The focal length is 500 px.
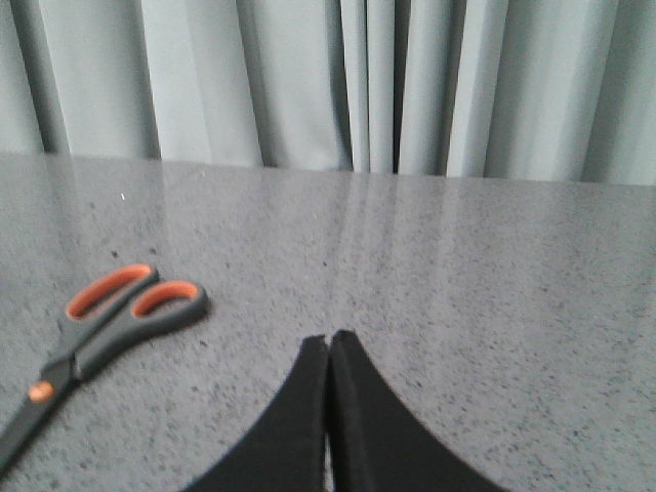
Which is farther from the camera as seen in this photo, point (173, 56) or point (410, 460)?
point (173, 56)

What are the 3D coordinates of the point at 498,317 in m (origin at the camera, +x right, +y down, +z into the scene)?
(0.104, 0.051, 0.315)

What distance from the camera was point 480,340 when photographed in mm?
291

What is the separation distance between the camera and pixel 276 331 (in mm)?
296

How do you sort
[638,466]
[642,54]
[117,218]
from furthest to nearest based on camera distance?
1. [642,54]
2. [117,218]
3. [638,466]

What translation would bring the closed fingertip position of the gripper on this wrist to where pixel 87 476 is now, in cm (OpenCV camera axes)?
(-9.8, 6.5, 8.5)

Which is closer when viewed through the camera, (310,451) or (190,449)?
(310,451)

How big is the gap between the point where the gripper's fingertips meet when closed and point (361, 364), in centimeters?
2.3

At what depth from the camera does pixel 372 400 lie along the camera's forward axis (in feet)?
0.272

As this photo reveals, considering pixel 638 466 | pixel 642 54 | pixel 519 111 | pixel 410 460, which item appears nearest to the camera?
pixel 410 460

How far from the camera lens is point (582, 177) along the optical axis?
0.618 metres

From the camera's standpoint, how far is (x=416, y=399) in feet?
0.806

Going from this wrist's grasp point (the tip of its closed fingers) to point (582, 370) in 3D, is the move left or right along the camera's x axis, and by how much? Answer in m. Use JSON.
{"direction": "right", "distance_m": 0.132}

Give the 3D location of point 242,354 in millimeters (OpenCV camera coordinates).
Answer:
(-49, 65, 276)

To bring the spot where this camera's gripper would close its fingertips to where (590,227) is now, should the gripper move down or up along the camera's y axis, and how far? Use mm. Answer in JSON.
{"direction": "up", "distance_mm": 39}

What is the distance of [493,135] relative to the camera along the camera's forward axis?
24.60 inches

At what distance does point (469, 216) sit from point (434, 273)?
0.441 ft

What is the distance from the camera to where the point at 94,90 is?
0.620m

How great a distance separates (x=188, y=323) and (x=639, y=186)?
1.731 feet

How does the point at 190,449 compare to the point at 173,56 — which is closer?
the point at 190,449

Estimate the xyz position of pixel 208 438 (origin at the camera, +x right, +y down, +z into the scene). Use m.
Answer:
(-0.054, 0.089, 0.222)

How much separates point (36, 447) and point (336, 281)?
0.199 metres

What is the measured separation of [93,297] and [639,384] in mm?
314

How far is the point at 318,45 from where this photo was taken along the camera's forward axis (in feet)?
1.997

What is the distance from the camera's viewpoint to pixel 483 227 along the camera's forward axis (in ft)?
1.496

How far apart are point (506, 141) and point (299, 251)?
357 millimetres

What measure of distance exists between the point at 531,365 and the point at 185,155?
1.659ft
